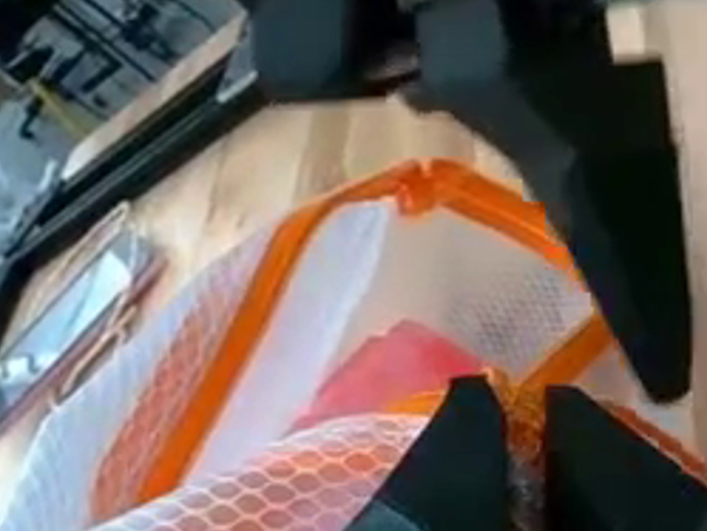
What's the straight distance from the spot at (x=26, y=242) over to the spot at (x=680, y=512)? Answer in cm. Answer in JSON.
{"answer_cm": 79.2}

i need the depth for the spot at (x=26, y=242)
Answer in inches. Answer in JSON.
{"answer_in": 31.6}

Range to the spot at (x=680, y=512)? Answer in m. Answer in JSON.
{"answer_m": 0.070}

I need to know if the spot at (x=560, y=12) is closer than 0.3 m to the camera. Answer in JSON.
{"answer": true}

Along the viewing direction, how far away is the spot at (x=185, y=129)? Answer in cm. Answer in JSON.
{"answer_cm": 67.8}

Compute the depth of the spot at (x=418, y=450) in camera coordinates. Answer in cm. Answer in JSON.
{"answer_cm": 8.5}

